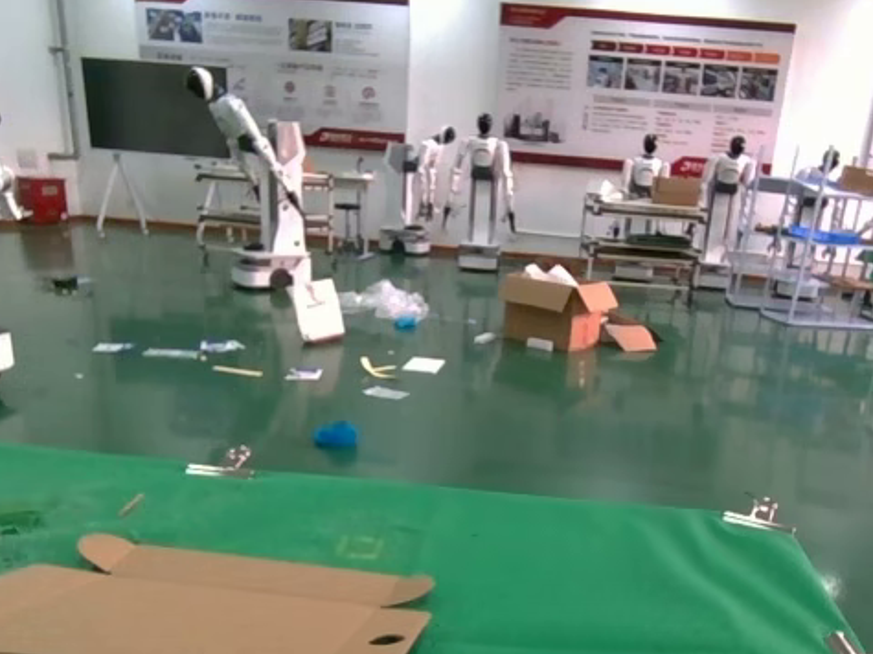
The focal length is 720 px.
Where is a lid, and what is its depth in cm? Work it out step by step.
Location: (116, 557)
Edge pixels: (80, 551), (423, 595)
Size in pixels = √((423 - 80)² + (595 - 551)²) = 346 px
Actual size ≈ 29.6 cm
Depth = focal length · actual size / size in pixels = 720 · 29.6 / 346 = 61.6 cm
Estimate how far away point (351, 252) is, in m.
6.508
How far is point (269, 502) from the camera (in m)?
0.735
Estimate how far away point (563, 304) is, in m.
4.271
